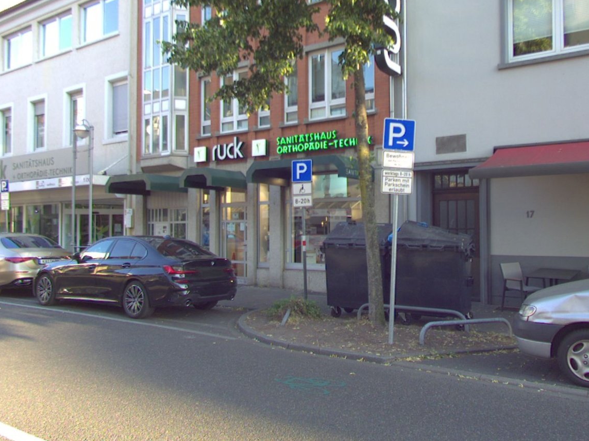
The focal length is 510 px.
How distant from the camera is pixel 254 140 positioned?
44.1 feet

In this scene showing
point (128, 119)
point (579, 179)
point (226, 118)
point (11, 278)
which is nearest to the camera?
point (579, 179)

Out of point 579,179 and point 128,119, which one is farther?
point 128,119

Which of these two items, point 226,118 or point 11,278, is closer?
point 11,278

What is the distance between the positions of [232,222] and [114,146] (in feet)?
15.8

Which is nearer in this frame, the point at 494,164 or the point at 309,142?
the point at 494,164

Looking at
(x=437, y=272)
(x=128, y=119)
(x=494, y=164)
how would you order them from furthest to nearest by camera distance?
(x=128, y=119)
(x=494, y=164)
(x=437, y=272)

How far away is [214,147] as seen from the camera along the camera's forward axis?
46.5 ft

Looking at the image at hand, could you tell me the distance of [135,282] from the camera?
361 inches

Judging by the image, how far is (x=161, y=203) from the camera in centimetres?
1568

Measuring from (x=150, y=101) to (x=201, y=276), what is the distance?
26.8 feet

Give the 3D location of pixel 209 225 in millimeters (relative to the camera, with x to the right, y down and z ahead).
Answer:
(-2496, 139, 15375)

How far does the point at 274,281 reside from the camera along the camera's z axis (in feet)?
42.4

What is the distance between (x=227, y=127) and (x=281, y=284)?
15.0ft

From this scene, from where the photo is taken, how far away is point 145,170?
615 inches

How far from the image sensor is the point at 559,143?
29.6 ft

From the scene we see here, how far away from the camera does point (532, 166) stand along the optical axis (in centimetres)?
765

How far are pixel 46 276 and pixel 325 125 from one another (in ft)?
22.4

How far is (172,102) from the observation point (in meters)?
14.9

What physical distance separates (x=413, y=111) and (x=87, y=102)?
12.1m

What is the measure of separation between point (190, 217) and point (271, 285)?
11.2 feet

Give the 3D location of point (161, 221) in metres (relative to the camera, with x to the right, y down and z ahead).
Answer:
(-3.98, 0.02, 15.71)

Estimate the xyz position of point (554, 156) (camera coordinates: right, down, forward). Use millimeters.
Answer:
(4209, -1004, 8117)
